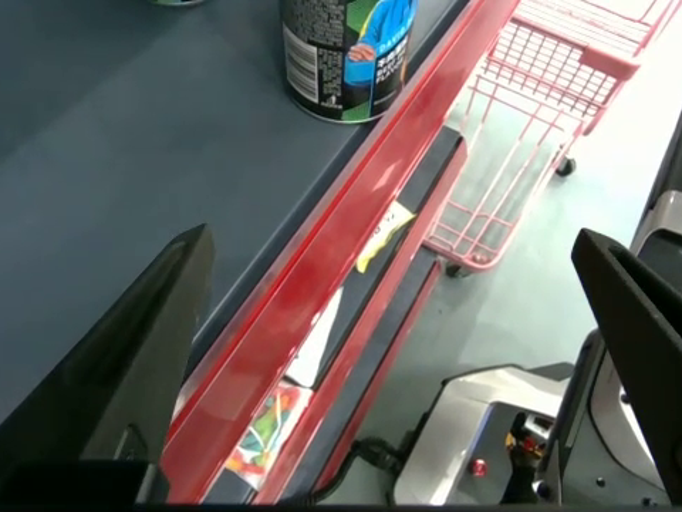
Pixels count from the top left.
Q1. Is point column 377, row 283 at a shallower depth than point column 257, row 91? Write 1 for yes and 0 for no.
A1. 0

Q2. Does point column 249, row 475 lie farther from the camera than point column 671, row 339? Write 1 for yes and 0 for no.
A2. 1

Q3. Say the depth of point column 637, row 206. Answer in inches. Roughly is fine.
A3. 55

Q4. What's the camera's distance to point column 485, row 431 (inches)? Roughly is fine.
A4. 34

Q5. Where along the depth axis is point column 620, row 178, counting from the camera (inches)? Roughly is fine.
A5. 57

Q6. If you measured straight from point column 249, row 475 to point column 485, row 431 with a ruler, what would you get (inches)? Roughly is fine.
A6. 21

